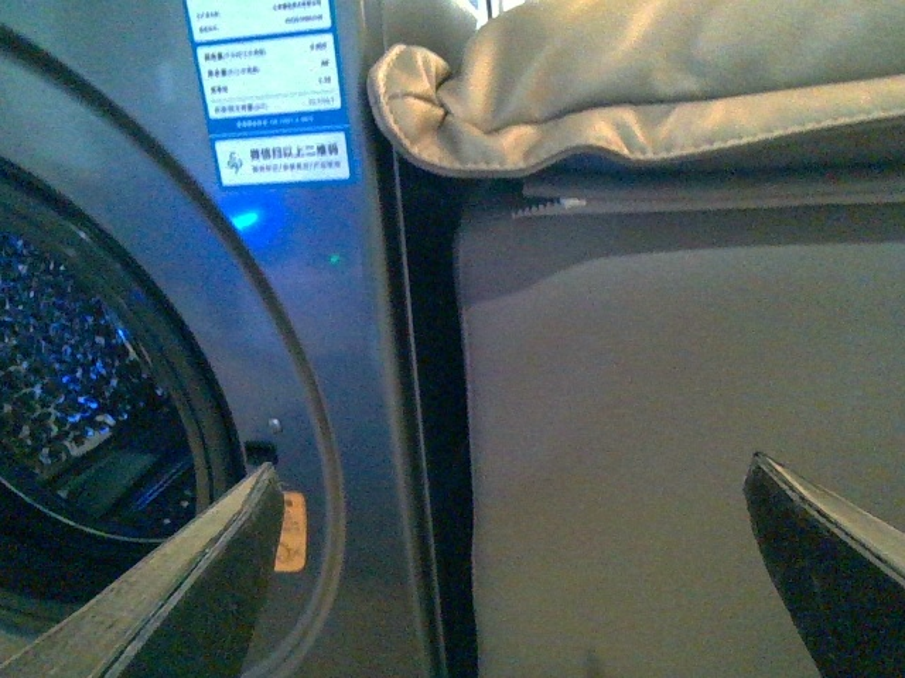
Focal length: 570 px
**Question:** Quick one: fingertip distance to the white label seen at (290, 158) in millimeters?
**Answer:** ~203 mm.

